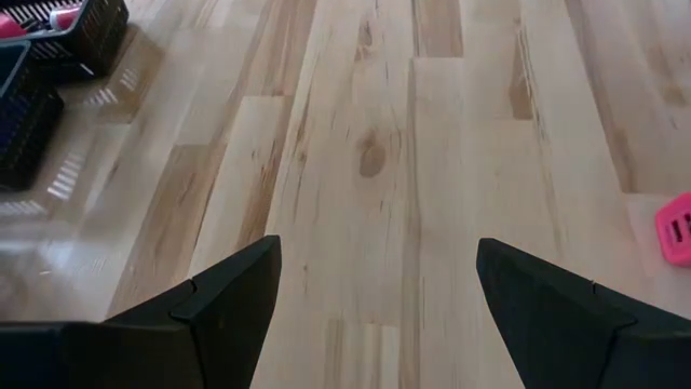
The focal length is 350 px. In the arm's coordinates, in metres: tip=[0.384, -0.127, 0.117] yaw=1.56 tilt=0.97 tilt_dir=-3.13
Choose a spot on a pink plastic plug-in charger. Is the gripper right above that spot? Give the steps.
Pink plastic plug-in charger: pixel (673, 217)
Going straight down, the gripper lands at: (373, 337)
Gap right in the image: about 0.165 m
Gap up in the image: about 0.053 m
Image right, in the arm's axes = (cos(yaw), sin(yaw)) = (cos(1.56), sin(1.56)) = (0.011, 1.000)
Image up, in the arm's axes = (-sin(yaw), cos(yaw)) = (-1.000, 0.011)
Move = gap right * image right + gap up * image up = 0.165 * (0.011, 1.000) + 0.053 * (-1.000, 0.011) = (-0.051, 0.166) m
Goal = tip + move = (0.384, -0.127) + (-0.051, 0.166) = (0.333, 0.039) m
Length of the move = sqrt((-0.051)^2 + 0.166^2) = 0.174 m
Lined up (within 0.02 m)? 0.174 >= 0.02, so no
